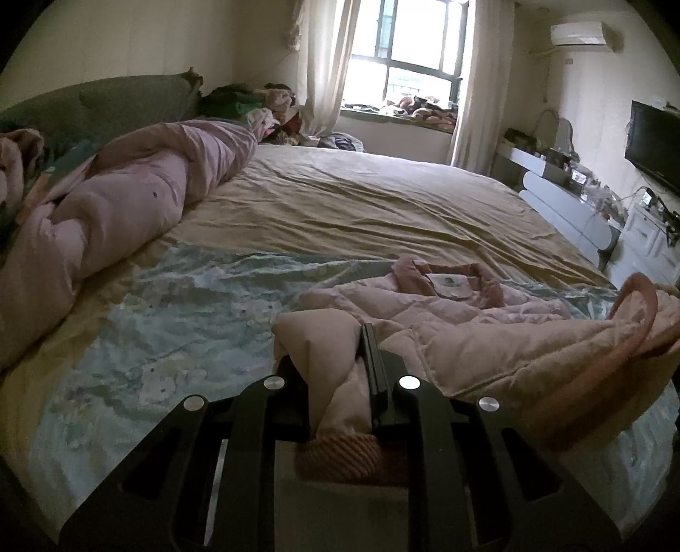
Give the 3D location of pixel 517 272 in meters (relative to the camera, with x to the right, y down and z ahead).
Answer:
(0.474, 0.006, 0.584)

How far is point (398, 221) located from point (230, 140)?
686mm

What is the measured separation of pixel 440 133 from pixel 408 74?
103.8 centimetres

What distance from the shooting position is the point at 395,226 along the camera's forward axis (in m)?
0.71

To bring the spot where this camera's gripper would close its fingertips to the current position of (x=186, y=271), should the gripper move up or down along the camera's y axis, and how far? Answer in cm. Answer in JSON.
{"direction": "up", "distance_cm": 3.3}

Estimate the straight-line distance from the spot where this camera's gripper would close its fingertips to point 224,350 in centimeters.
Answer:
30.1

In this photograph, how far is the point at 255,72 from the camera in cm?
201.8

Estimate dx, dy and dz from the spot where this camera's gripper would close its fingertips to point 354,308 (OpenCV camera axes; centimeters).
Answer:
(2.0, 1.7, 22.6)

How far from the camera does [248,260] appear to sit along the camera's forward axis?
530mm

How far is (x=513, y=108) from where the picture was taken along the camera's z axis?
198.0 cm

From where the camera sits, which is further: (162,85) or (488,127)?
(488,127)

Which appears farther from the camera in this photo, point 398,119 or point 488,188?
point 398,119

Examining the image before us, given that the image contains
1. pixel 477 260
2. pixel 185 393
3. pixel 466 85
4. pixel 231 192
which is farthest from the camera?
pixel 466 85

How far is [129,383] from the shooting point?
0.27 metres

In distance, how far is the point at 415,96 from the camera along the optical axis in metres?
2.32

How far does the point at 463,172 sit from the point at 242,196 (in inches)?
52.30

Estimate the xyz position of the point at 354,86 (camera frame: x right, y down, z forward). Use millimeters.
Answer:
(183, -2228, 2592)

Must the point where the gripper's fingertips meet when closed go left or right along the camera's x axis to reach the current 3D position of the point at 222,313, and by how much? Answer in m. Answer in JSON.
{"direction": "left", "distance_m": 0.202}

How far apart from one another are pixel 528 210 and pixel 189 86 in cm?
225.2

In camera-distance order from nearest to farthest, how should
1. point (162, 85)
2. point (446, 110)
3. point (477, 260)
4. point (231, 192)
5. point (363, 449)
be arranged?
point (363, 449)
point (477, 260)
point (231, 192)
point (162, 85)
point (446, 110)

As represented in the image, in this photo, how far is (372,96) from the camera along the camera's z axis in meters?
2.63

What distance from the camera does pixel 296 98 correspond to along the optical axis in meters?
2.07

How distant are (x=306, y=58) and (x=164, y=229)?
2.24 m

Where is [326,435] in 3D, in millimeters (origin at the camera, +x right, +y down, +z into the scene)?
(-4, 53, 71)

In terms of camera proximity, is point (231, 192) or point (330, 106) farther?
point (330, 106)

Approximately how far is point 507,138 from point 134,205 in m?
3.18

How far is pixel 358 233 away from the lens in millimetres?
662
